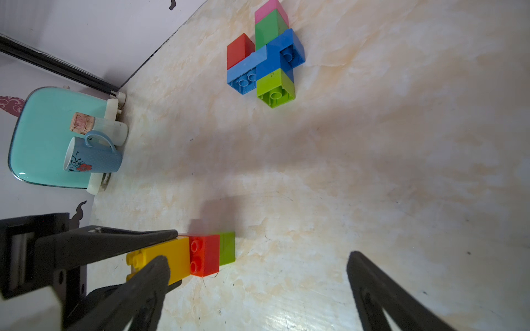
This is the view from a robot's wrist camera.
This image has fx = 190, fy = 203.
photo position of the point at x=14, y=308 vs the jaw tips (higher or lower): lower
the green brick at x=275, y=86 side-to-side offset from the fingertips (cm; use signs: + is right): 1.6
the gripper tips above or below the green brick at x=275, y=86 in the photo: below
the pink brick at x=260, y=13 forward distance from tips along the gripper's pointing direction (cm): 21.7
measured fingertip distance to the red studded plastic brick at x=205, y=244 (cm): 9.7
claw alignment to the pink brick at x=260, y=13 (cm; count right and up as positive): (0.1, 13.6)
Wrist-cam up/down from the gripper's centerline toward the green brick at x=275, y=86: up
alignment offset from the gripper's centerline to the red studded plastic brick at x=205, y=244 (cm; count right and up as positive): (-5.1, -5.7)
